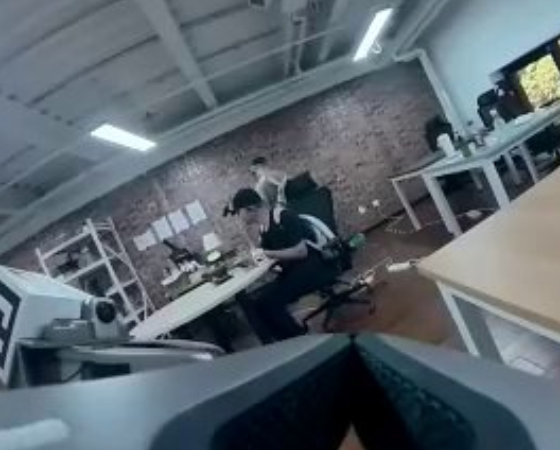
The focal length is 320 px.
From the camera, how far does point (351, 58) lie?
13.037ft

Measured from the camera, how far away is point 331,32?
11.033 ft

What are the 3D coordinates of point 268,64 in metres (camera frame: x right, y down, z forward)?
(-0.213, -2.058, 3.893)

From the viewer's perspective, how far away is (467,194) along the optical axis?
3.52 meters

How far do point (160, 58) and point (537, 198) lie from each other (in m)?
3.40

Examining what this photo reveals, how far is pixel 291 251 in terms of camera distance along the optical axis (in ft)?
7.07

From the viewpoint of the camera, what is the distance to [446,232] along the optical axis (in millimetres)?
2830

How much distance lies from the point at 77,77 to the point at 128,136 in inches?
30.27

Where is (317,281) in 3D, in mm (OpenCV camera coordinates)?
(245, 386, 2193)

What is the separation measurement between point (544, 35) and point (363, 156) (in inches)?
113.95

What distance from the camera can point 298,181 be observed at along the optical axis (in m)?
2.54

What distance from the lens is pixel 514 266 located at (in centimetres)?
41.4

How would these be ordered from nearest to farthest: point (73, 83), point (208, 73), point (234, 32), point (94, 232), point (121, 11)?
point (121, 11)
point (73, 83)
point (234, 32)
point (208, 73)
point (94, 232)

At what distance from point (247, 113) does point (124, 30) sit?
2250mm

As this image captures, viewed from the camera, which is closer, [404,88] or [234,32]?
[234,32]

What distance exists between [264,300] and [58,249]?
142.31 inches

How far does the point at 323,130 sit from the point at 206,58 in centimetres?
195.8

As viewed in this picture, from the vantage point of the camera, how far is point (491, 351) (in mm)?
592

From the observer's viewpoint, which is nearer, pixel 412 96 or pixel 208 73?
pixel 208 73

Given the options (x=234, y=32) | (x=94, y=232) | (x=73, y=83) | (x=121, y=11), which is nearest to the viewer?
(x=121, y=11)

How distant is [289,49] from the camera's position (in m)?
3.50

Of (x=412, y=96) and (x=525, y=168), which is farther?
(x=412, y=96)

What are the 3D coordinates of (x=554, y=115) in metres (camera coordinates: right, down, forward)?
(1.806, -0.697, 1.557)
